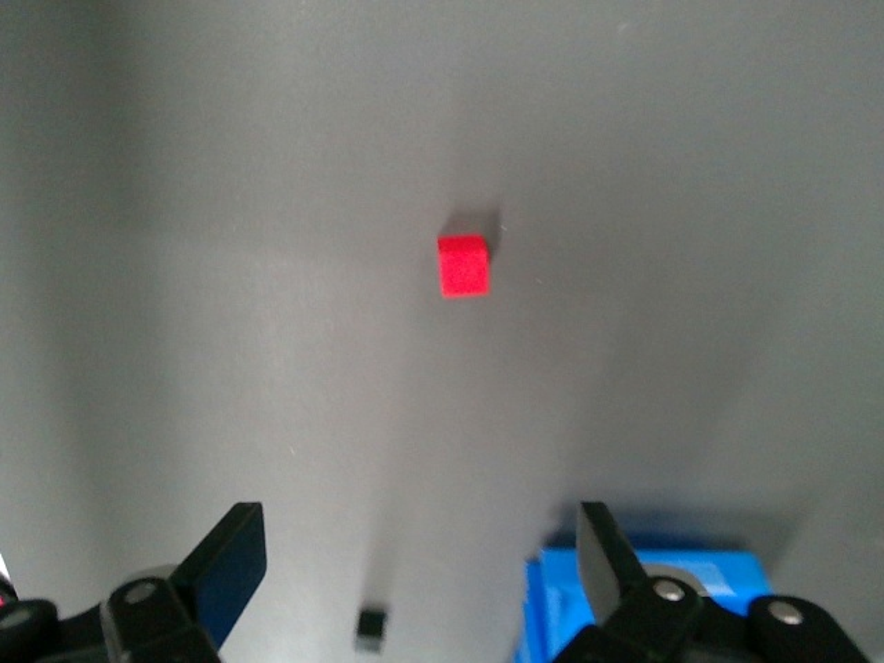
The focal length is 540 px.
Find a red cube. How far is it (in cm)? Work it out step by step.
Pixel: (464, 275)
Edge pixels: (462, 235), (466, 295)
Size in pixels = sqrt((466 - 462)^2 + (295 - 235)^2) = 60 px
True size: about 4.6 cm
Depth = focal length * true size / size in pixels = 540 * 4.6 / 60 = 41.4 cm
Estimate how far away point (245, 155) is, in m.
0.369
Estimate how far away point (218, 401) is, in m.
0.474
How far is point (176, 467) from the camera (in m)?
0.511
